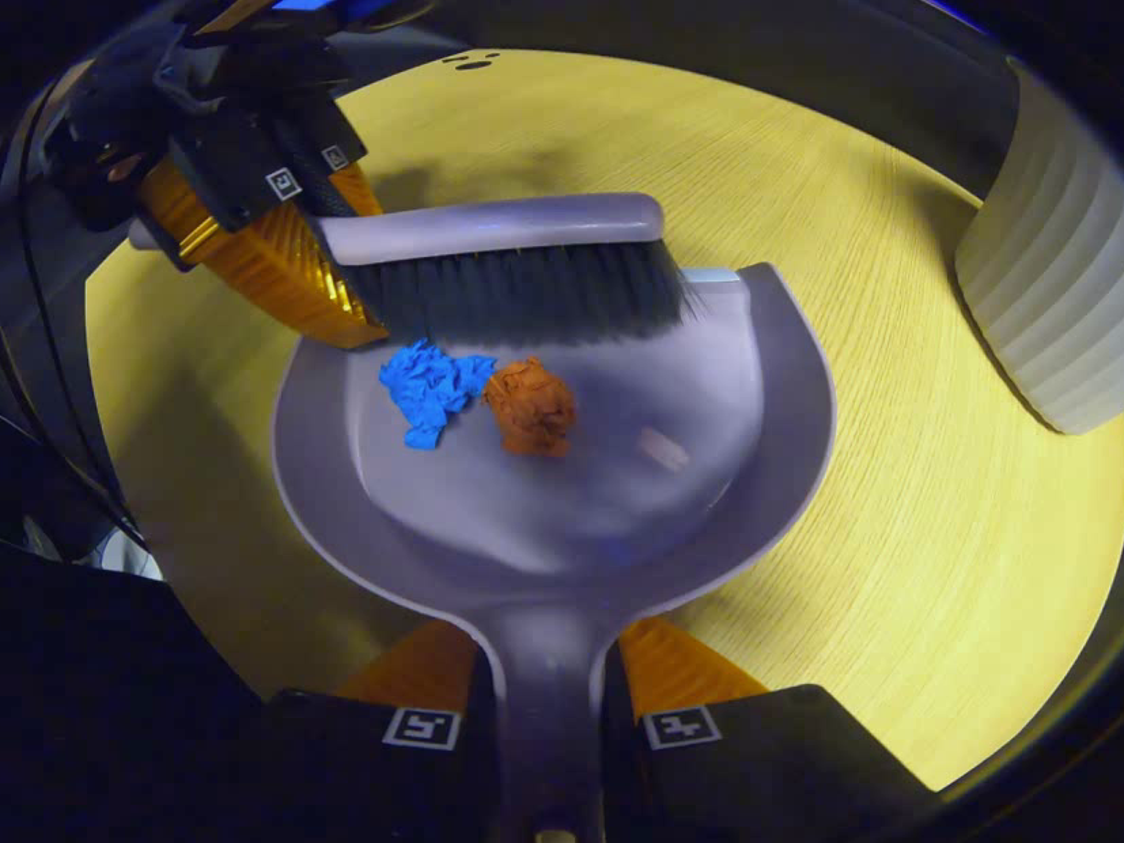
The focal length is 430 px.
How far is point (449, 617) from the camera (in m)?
0.112
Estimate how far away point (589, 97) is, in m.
0.318
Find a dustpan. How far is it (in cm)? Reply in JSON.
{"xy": [625, 484], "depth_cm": 15.7}
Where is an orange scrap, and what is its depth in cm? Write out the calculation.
Pixel: (530, 405)
Edge pixels: (499, 426), (572, 393)
Size in the image = sqrt((572 - 499)^2 + (426 - 393)^2) = 80 px
Actual size: about 3.2 cm
Distance from the camera = focal length * actual size / size in the image = 430 * 3.2 / 80 = 17.2 cm
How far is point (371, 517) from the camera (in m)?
0.152
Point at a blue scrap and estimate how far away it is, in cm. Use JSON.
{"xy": [428, 389], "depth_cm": 17.1}
